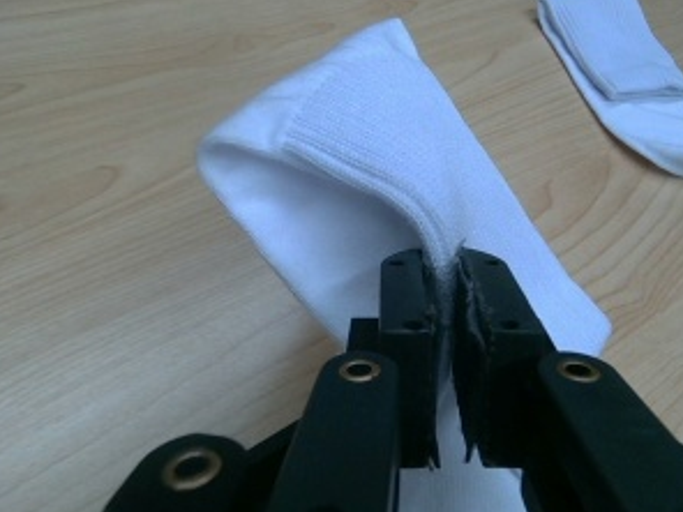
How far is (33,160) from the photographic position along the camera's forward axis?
21.9 cm

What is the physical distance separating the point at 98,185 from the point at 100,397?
3.56 inches

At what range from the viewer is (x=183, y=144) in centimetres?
23.5

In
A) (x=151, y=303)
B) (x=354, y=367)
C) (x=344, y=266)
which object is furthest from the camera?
(x=151, y=303)

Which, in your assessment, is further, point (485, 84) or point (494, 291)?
point (485, 84)

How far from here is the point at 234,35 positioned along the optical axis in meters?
0.28

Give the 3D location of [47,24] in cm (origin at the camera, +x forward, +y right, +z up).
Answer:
(26.5, -14.5, 11.5)

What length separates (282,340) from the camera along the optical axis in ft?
0.62

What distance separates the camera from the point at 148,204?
21.5cm

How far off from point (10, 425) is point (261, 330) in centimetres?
8.1

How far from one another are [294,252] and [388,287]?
1.83 inches

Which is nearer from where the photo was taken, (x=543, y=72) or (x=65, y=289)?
(x=65, y=289)

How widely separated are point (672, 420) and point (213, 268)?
0.643ft

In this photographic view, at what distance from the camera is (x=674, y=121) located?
0.964 ft

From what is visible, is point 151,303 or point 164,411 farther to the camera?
point 151,303

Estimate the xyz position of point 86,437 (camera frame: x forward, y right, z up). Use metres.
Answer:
(0.165, -0.080, -0.057)

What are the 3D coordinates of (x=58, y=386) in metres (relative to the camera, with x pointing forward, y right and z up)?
(0.172, -0.092, -0.043)

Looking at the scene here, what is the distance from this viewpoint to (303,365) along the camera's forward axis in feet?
0.61

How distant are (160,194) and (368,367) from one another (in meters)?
0.17

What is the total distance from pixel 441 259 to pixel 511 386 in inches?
1.51

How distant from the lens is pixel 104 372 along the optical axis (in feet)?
0.58

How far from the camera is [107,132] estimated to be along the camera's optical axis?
23.3cm

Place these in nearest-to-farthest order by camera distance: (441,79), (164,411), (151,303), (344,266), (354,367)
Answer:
(354,367)
(344,266)
(164,411)
(151,303)
(441,79)
